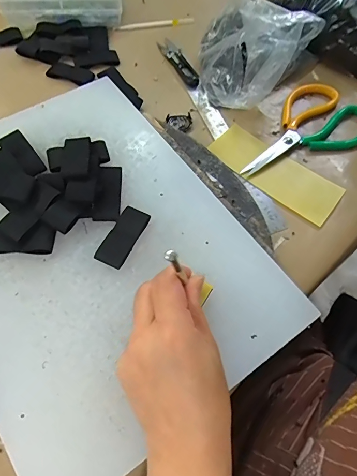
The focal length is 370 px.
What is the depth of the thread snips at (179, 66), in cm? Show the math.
Opposite edges: (158, 42), (194, 89)
True size ~ 8.3 cm
Size in the image = sqrt((194 - 158)**2 + (89 - 42)**2) = 59 px
Depth = focal length * true size / size in the image = 370 * 8.3 / 59 = 52.1 cm
